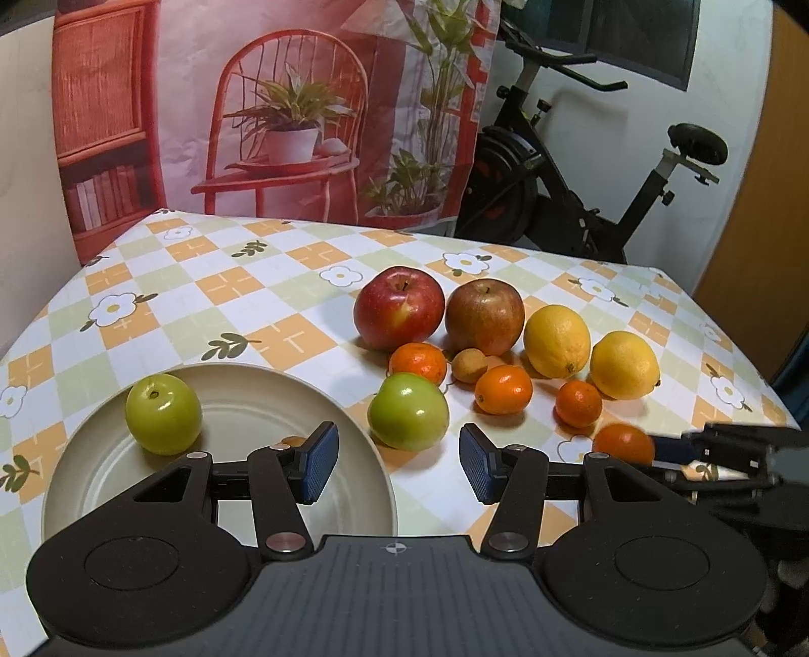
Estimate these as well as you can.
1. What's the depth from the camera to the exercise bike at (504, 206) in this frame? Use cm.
About 131.5 cm from the camera.
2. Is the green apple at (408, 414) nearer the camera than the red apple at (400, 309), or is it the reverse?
The closer one is the green apple.
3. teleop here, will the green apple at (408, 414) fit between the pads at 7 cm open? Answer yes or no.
Yes.
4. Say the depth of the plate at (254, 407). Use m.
I'd say 0.224 m.
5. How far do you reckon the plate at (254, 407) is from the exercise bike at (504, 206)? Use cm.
About 131.5 cm apart.
